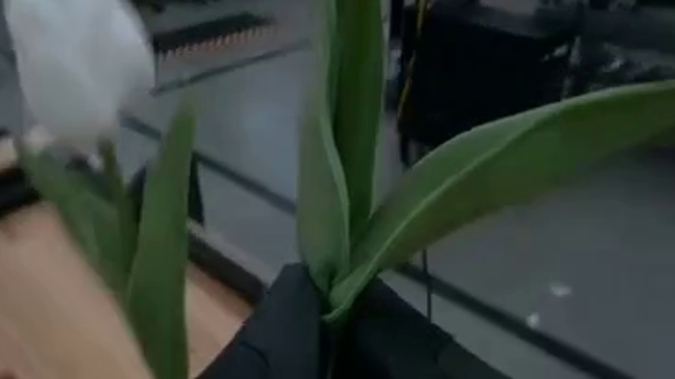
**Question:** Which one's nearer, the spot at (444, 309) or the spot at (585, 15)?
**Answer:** The spot at (444, 309)

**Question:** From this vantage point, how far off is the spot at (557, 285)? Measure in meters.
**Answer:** 1.81 metres

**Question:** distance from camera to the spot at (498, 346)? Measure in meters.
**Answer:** 1.59 metres

